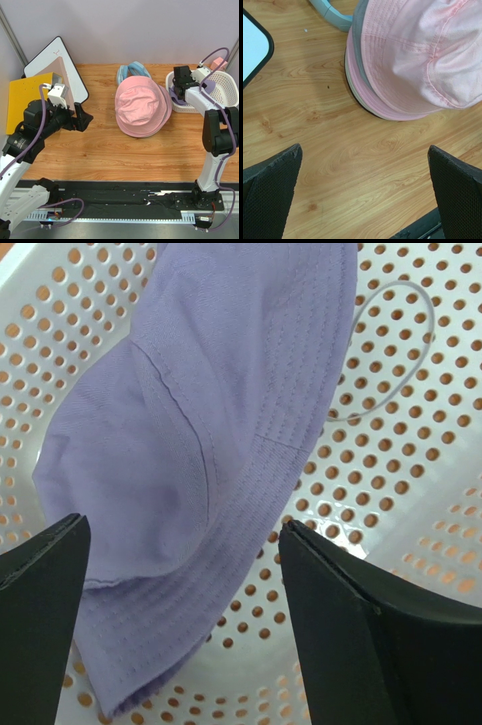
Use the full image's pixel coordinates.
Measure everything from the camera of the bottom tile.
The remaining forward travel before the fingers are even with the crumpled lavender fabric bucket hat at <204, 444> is 4.3 centimeters.
